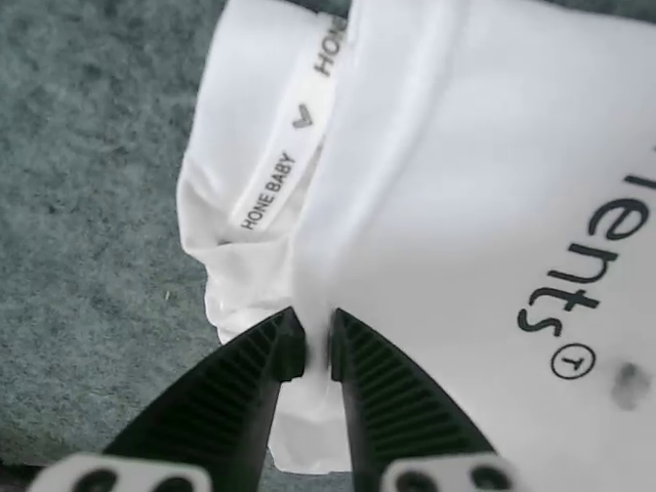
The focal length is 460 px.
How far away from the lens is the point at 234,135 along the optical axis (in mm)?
111

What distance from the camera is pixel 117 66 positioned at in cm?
11.9

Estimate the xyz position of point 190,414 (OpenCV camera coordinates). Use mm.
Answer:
(-29, 33, 90)

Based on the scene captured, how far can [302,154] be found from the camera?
0.112 meters

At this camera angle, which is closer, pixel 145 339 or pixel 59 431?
pixel 145 339

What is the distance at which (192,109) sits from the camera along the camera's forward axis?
0.123m

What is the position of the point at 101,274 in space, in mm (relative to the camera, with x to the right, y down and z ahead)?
(-80, 9, 157)

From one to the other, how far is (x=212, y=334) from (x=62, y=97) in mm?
89

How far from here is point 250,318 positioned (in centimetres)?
14.1

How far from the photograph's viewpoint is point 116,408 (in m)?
0.197

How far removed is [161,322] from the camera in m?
0.167

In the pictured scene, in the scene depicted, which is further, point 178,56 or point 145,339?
point 145,339

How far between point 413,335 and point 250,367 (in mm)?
59

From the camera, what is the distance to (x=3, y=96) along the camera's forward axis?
12.5 cm

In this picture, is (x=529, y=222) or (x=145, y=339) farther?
(x=145, y=339)

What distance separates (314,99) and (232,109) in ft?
0.064

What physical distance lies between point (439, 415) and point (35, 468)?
23.4 cm
